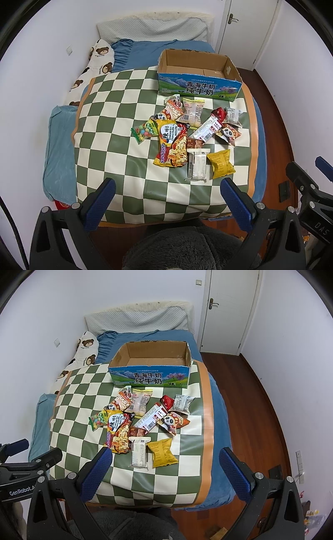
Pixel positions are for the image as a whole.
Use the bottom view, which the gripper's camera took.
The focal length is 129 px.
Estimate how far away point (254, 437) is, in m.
1.204
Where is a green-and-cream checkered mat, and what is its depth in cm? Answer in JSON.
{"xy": [79, 395], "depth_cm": 53.8}
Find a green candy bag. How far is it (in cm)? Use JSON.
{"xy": [96, 422], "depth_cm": 46.8}
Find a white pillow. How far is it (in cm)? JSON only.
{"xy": [137, 320], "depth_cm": 138.3}
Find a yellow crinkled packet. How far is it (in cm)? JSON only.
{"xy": [163, 453], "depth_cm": 39.3}
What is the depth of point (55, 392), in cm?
85.1
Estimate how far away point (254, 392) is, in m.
1.559
